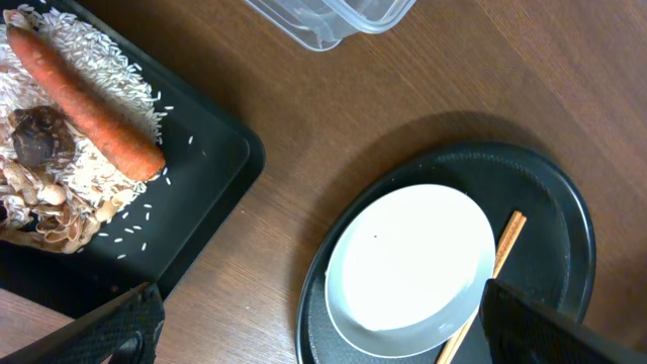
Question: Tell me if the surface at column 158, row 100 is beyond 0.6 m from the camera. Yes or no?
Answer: no

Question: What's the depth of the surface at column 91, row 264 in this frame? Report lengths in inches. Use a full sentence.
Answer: The camera sees the surface at column 91, row 264 at a depth of 10.5 in.

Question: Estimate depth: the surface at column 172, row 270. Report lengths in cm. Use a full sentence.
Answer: Relative to the camera, the surface at column 172, row 270 sits at a depth of 28.2 cm.

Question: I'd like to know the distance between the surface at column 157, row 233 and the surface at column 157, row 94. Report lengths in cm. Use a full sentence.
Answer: The segment joining the surface at column 157, row 233 and the surface at column 157, row 94 has a length of 11.4 cm.

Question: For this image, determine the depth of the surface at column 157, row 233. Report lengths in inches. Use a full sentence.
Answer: The surface at column 157, row 233 sits 10.8 in from the camera.

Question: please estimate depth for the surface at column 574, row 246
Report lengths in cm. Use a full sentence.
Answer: From where the picture was taken, the surface at column 574, row 246 is about 38.9 cm away.

